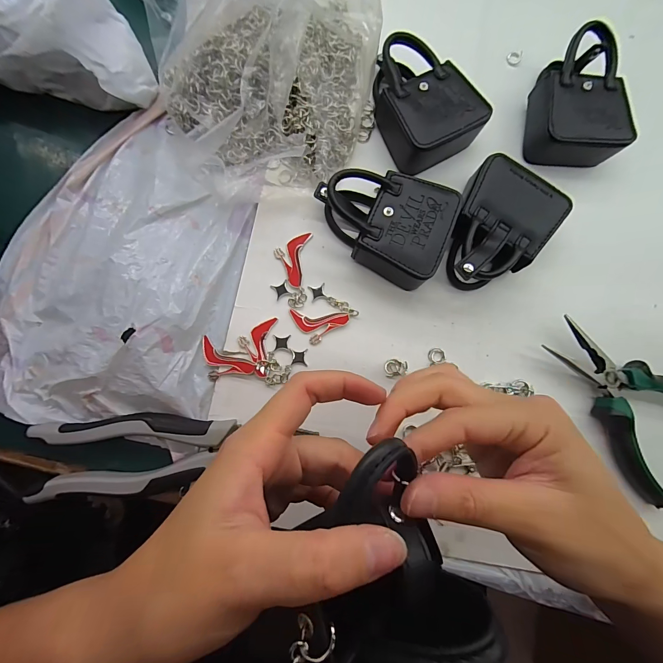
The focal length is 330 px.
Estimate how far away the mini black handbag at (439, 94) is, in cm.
27.4
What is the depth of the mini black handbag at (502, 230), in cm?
26.5
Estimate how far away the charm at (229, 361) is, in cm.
25.4
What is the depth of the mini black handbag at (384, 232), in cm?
26.1
